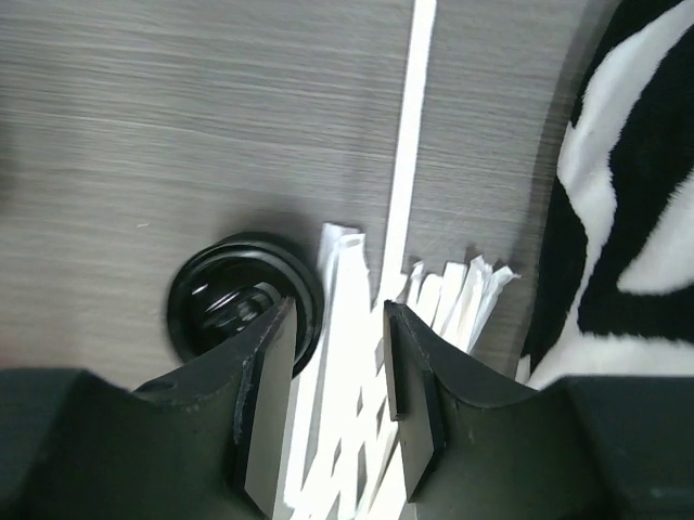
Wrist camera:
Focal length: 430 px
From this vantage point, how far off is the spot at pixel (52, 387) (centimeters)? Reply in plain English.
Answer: The spot at pixel (52, 387) appears at a camera distance of 3.4 cm.
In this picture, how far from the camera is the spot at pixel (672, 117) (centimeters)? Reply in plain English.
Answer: The camera sees the spot at pixel (672, 117) at a depth of 19.2 cm.
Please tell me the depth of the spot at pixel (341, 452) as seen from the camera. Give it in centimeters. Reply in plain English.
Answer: From the lens, the spot at pixel (341, 452) is about 33.3 cm away.
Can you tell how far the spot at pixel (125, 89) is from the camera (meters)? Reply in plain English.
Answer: The spot at pixel (125, 89) lies at roughly 0.267 m from the camera.
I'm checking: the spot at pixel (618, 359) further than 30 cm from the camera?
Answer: no
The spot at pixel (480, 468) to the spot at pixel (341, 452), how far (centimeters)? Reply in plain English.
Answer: The vector from the spot at pixel (480, 468) to the spot at pixel (341, 452) has a length of 30.4 cm.
